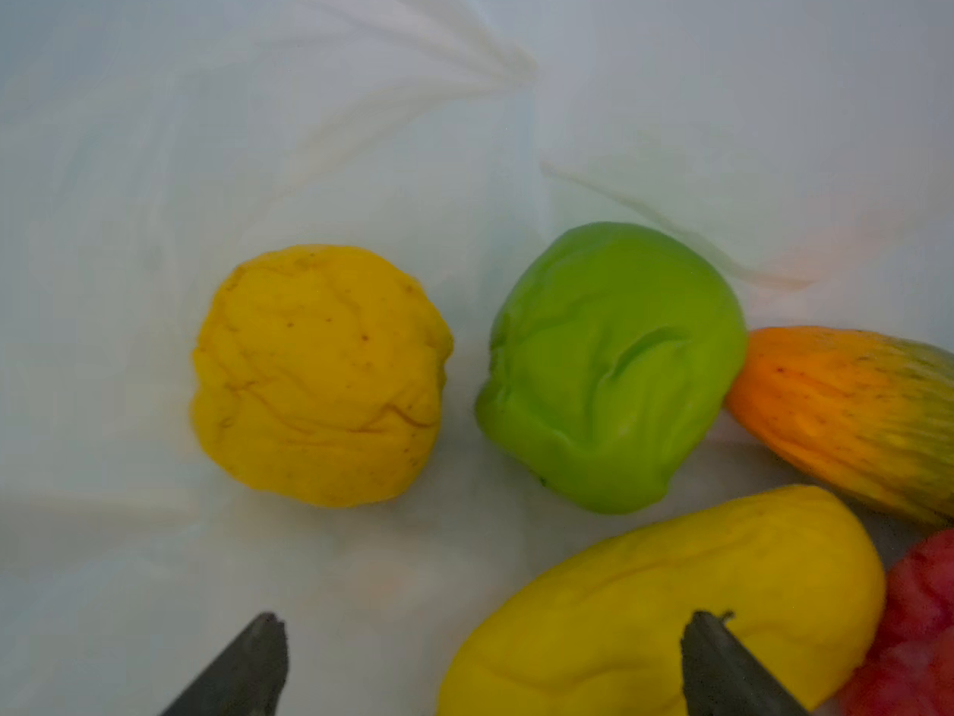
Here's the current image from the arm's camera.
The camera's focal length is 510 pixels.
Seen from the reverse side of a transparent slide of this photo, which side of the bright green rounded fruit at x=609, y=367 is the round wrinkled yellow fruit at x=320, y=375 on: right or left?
Right.

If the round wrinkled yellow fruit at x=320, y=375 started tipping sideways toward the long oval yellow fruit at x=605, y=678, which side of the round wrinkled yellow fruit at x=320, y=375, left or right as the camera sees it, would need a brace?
Right.

